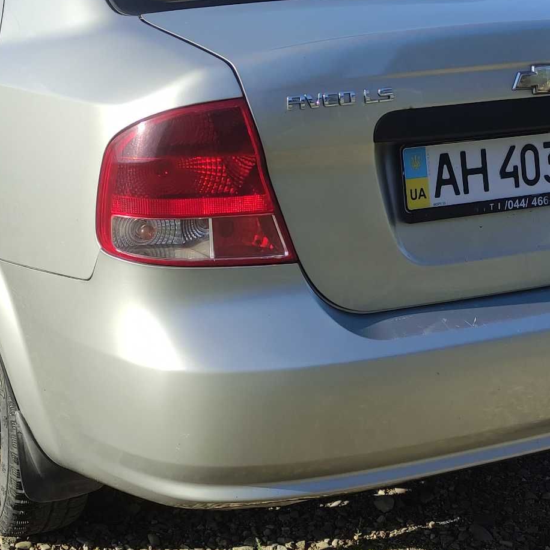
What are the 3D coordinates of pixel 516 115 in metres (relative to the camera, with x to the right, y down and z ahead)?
(0.47, -0.31, 2.20)

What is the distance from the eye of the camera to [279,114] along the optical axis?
2.01 metres

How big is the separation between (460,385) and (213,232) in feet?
1.82

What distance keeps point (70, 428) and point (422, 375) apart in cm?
71

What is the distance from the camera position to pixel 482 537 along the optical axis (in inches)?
114

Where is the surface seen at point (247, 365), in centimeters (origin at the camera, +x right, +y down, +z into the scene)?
(-5, 16, 201)

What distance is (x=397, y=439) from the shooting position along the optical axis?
214cm

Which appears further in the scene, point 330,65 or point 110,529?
point 110,529

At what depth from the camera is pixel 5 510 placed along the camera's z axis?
8.79 ft

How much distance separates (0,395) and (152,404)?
2.25 ft

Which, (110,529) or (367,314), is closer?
(367,314)

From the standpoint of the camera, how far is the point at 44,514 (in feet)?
8.81

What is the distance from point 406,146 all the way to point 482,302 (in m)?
0.35

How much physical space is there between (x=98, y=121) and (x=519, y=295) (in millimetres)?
894

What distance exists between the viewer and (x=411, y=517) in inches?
117

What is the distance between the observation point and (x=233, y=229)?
2.04 metres

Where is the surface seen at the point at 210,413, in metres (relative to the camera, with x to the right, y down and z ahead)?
(-0.12, 0.25, 2.03)

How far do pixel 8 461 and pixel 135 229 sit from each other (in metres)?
0.84

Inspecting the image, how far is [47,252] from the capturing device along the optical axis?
87.2 inches

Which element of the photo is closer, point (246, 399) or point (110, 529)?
point (246, 399)

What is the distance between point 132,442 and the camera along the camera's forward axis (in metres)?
2.12
